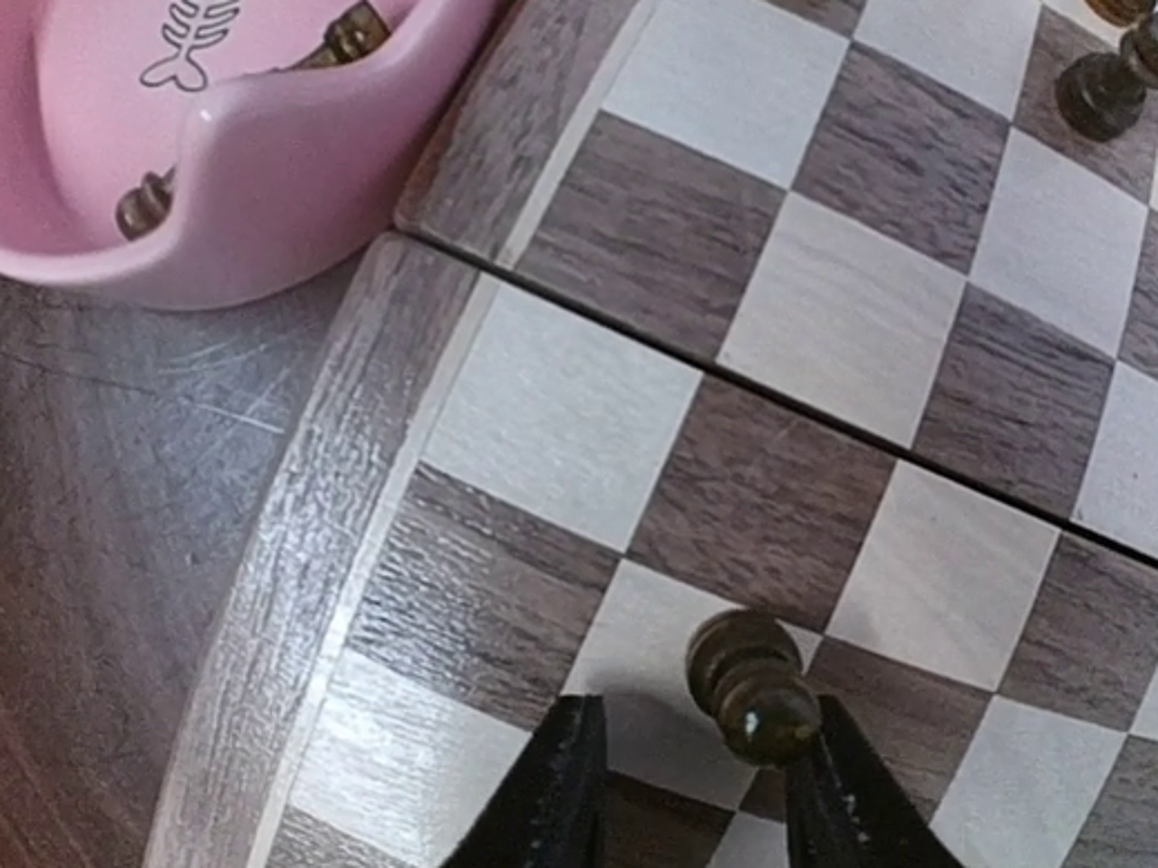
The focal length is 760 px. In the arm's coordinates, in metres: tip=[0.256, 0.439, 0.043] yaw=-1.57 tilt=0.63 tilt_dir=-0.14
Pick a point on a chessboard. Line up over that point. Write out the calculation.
Chessboard: at (922, 373)
Where the gripper would land: (695, 725)
Gap right in the image ≈ 0.033 m
Gap up in the image ≈ 0.050 m
Image right, in the arm's axes = (cos(yaw), sin(yaw)) = (cos(-1.57), sin(-1.57)) = (0.001, -1.000)
Image up, in the arm's axes = (-sin(yaw), cos(yaw)) = (1.000, 0.001)
Move = gap right × image right + gap up × image up = 0.033 × (0.001, -1.000) + 0.050 × (1.000, 0.001) = (0.050, -0.033) m
Goal = tip + move = (0.256, 0.439) + (0.050, -0.033) = (0.306, 0.406) m
Distance to move = √(0.050² + (-0.033)²) = 0.060 m
Already lined up (within 0.02 m)? 0.060 ≥ 0.02, so no
